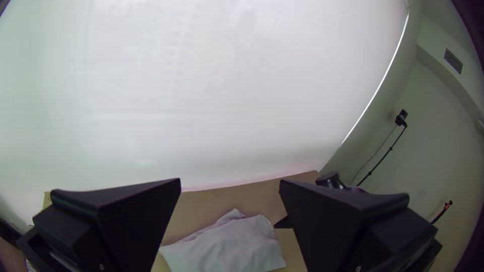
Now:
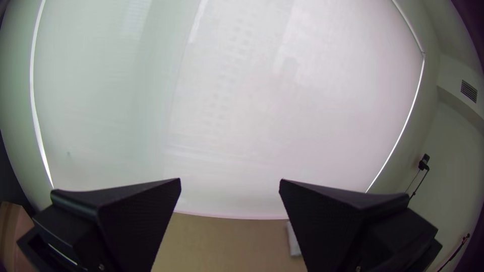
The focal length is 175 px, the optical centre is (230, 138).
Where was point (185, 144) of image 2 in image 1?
[95, 103]
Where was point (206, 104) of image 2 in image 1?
[111, 35]
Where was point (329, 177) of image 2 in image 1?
[302, 128]
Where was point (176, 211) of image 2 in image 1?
hidden
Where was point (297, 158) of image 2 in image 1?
[260, 105]
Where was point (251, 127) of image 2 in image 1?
[186, 61]
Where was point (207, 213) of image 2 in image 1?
hidden
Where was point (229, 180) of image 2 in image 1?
[167, 143]
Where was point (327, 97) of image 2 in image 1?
[301, 21]
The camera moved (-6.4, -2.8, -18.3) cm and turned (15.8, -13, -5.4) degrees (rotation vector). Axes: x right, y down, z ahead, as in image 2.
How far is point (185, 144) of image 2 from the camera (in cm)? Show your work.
Same point in image 1: (95, 103)
Lens distortion: too large to triangulate
Depth by eye ≈ 51.7 cm
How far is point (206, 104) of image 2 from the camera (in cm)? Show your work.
Same point in image 1: (111, 35)
Lens distortion: too large to triangulate
Depth by eye ≈ 46.6 cm
